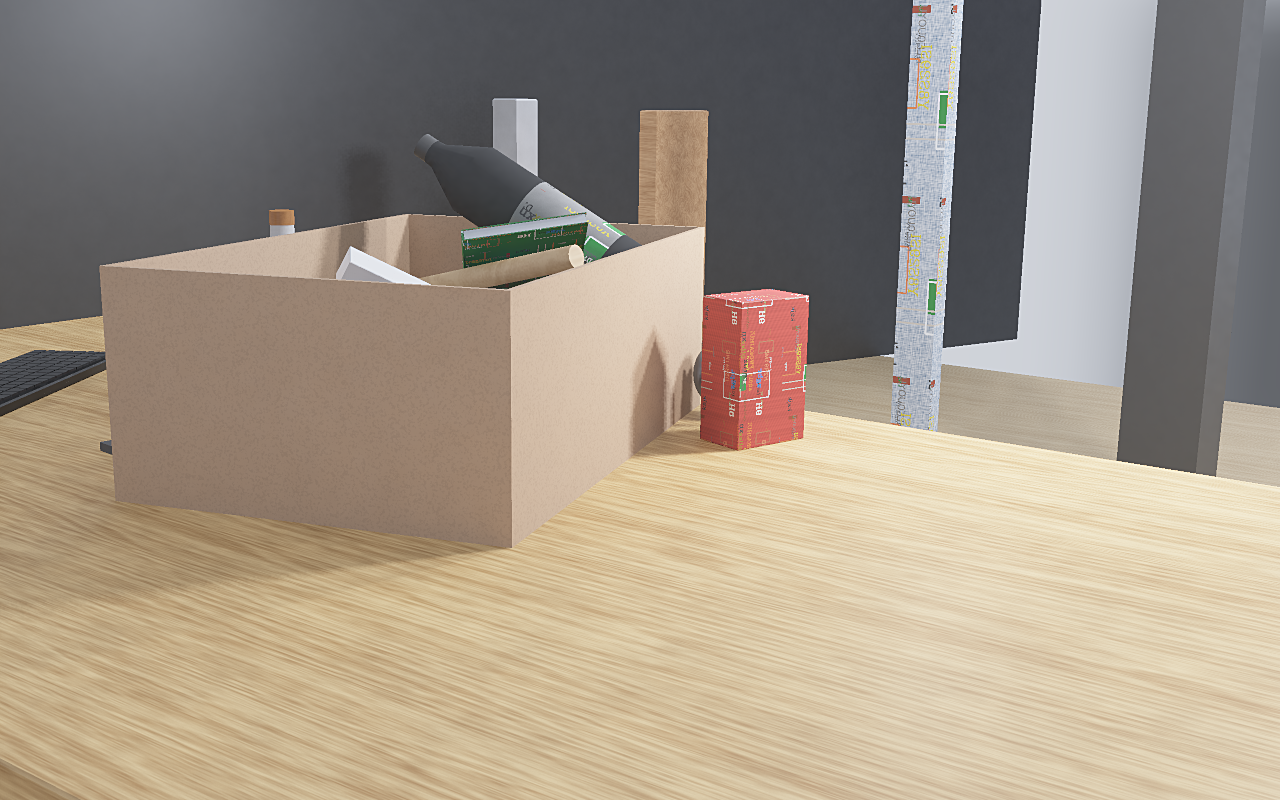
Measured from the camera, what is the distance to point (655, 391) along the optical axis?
1.56 metres

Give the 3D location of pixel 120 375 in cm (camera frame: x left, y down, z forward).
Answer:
(47.4, -2.2, 128.3)

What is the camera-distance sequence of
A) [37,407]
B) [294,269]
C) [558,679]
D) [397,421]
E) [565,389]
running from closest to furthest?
[558,679]
[397,421]
[565,389]
[294,269]
[37,407]

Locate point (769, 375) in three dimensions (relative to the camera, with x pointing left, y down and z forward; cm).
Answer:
(-14.1, -2.7, 153.6)

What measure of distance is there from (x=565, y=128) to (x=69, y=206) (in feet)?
5.78

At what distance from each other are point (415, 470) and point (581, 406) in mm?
194

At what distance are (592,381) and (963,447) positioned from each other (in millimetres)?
455

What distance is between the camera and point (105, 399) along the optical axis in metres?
1.73

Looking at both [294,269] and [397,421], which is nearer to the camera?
[397,421]

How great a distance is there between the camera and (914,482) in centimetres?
141.4

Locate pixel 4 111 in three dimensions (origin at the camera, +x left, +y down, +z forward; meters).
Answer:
(1.868, -0.848, 4.136)

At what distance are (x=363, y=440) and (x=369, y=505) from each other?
2.30 inches

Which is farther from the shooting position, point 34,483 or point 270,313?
point 34,483

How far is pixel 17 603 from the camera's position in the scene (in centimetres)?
105.2

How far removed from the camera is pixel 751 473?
143.8cm

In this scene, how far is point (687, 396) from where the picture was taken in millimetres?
1693

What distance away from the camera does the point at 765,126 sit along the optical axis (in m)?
5.68

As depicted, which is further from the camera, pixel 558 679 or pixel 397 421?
pixel 397 421

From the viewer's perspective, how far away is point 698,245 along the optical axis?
5.533 ft

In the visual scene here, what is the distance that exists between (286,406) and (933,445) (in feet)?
2.35

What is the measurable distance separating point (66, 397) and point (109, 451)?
309 millimetres

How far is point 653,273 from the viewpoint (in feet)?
4.99

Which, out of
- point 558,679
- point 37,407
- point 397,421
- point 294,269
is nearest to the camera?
point 558,679
